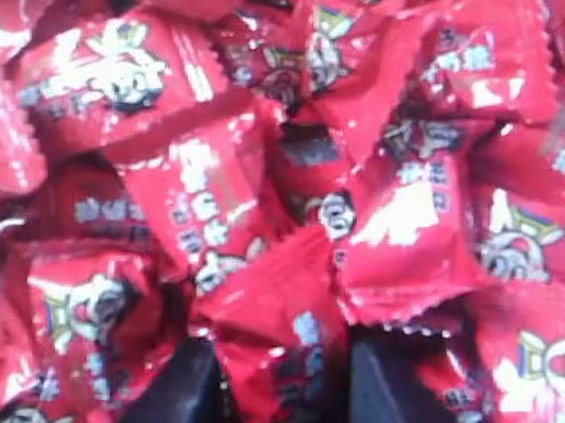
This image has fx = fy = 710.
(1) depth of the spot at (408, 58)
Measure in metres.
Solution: Maybe 0.11 m.
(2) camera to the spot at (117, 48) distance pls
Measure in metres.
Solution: Maybe 0.13 m.
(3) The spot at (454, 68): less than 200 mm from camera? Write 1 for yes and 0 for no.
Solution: 1
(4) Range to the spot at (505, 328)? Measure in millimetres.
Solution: Depth: 111 mm.
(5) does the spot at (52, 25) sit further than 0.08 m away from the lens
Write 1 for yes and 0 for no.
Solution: 1
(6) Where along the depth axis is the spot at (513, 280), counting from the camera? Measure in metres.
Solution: About 0.12 m from the camera.
